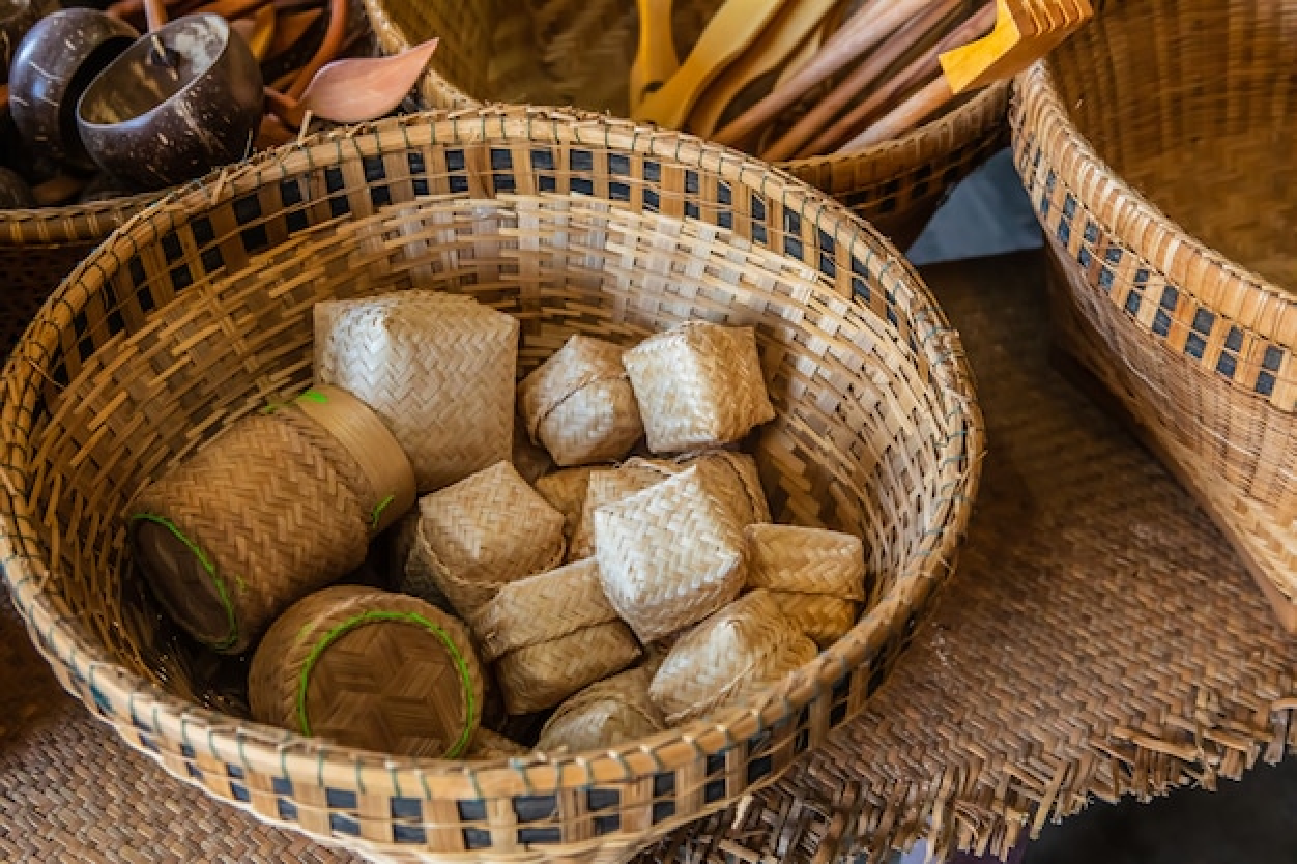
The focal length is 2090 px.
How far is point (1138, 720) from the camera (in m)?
1.077
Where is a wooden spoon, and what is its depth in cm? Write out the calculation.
Pixel: (355, 88)
Opposite edges: (274, 112), (431, 56)
Apparent span = sqrt((431 - 274)**2 + (112 - 56)**2) = 167 px
Physical span ~ 9.5 cm
Depth = focal length * physical span / apparent span = 2090 * 9.5 / 167 = 118.9 cm
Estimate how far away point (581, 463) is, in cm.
116.9
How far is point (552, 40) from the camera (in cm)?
143.1
